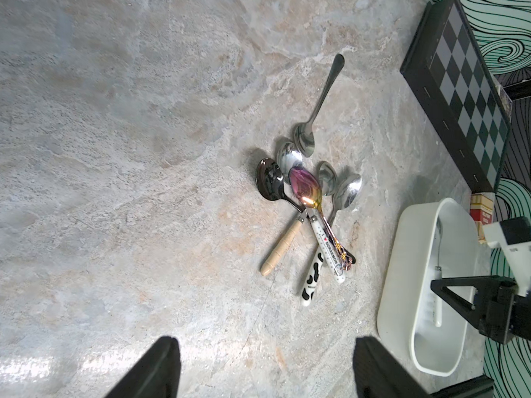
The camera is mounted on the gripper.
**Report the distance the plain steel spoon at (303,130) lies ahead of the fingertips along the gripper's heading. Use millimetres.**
263 millimetres

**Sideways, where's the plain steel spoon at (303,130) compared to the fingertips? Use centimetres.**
4.6 centimetres to the right

